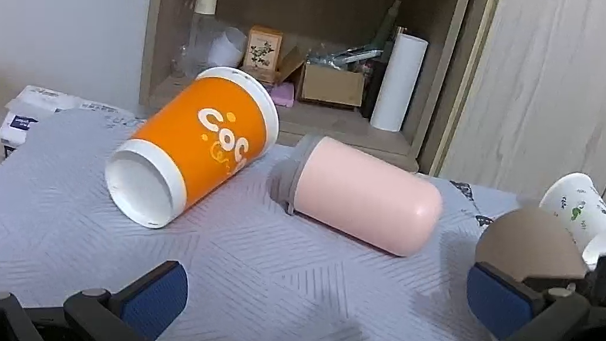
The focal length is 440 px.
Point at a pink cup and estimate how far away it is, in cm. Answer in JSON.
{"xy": [361, 203], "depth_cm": 31.1}
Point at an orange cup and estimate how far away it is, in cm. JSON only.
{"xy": [194, 147], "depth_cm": 28.2}
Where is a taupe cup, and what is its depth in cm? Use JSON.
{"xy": [528, 238], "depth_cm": 27.6}
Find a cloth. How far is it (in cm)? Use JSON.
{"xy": [24, 223], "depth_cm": 24.4}
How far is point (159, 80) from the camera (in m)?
0.73
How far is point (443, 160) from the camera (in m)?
0.71
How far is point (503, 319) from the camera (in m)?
0.11
